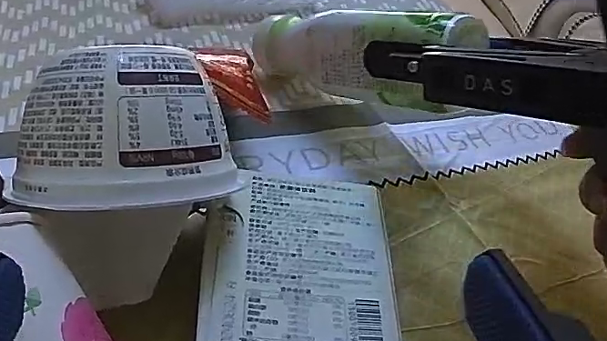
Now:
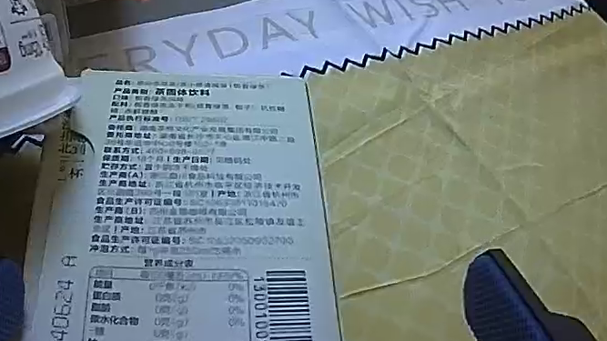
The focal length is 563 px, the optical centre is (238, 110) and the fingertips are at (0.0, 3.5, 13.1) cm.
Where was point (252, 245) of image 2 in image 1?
[346, 284]
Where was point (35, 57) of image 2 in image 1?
[231, 154]
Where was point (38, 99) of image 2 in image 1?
[234, 180]
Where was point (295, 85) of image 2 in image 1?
[371, 190]
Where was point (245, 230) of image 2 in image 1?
[342, 275]
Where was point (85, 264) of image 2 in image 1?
[242, 287]
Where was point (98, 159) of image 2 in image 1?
[246, 225]
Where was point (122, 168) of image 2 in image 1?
[262, 232]
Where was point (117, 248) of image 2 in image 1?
[262, 279]
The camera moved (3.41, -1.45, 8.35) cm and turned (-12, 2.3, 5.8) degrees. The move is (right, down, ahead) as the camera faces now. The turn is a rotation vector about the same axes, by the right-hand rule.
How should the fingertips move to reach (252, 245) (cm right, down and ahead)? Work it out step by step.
Match in image 1: (346, 284)
Lens distortion: too large to triangulate
Depth by eye ≈ 13.3 cm
Right of the camera = (x − centre x) × depth / focal length = (252 − 238) × 13.3 / 563 = 0.3 cm
Down from the camera = (y − centre y) × depth / focal length = (245 − 110) × 13.3 / 563 = 3.2 cm
From the fingertips = (right, down, depth) − fingertips = (0.3, 3.2, 13.3) − (0.0, 3.5, 13.1) = (0.3, -0.3, 0.2) cm
Between the fingers? yes
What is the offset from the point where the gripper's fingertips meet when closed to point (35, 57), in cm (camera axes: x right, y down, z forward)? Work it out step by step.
Match in image 1: (231, 154)
Lens distortion: small
Without the rotation = (231, 154) rotated by (12, -2.3, -5.8) degrees = (207, 37)
Parallax in x = 207 − 35 = 172 px
Pixels from centre = 207 − 238 = -31 px
Depth = (focal length × move right − pixels from centre × move ahead) / parallax = (563 × 3.41 − (-31) × 8.35) / 172 = (1919.83 − (-258.85)) / 172 = 2178.68 / 172 = 12.7 cm
Right of the camera ≈ -4.8 cm
Down from the camera ≈ -1.3 cm
From the fingertips = (right, down, depth) − fingertips = (-4.8, -1.3, 12.7) − (0.0, 3.5, 13.1) = (-4.8, -4.8, -0.4) cm
Between the fingers? no
